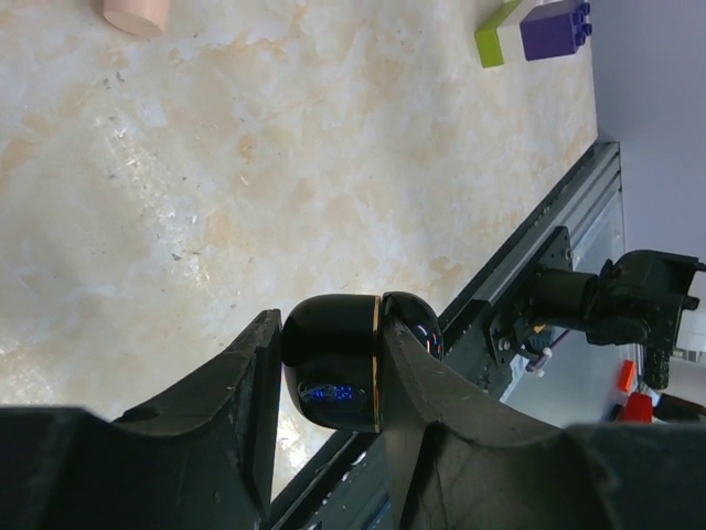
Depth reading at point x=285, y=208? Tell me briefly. Along the camera's viewing axis, point x=285, y=208 is 28.9 centimeters out.
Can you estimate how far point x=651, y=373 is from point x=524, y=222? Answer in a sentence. A straight line from point x=524, y=222 to point x=651, y=373 would be 65.4 centimeters long.
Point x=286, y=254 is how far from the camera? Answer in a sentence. From where the picture was taken, point x=286, y=254 is about 29.5 centimeters away.
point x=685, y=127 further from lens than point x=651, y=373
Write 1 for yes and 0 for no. 0
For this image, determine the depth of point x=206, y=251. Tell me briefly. The camera's distance to point x=206, y=251 comes out to 25.4 centimeters.
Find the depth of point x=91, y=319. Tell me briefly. The depth of point x=91, y=319 is 21.5 centimeters.
